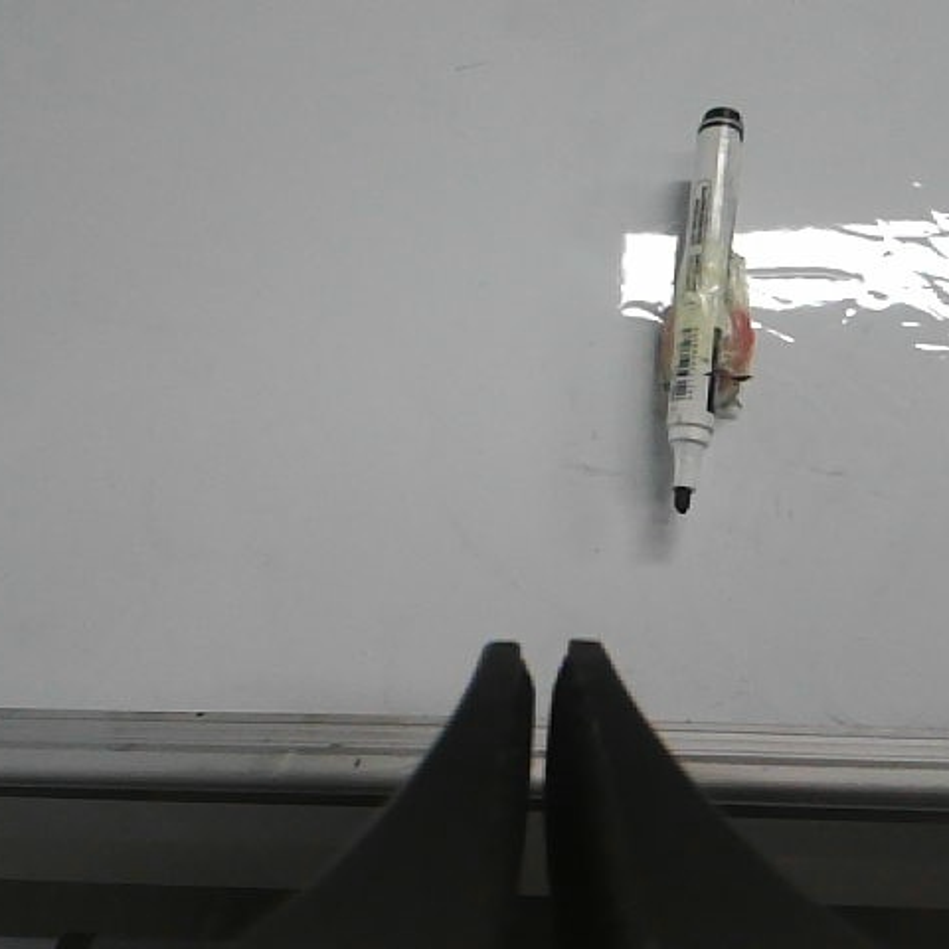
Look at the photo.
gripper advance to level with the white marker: 19.5cm
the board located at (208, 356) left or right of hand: Left
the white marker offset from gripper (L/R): Right by 5.3cm
